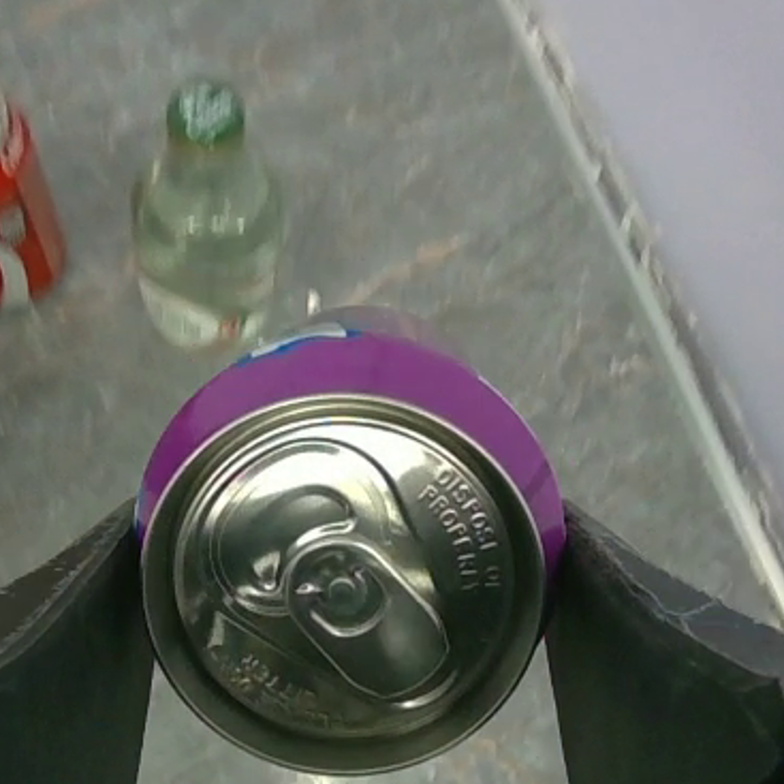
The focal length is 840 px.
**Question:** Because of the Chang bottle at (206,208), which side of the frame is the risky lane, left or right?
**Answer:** left

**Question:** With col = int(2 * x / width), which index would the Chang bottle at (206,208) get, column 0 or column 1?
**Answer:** column 0

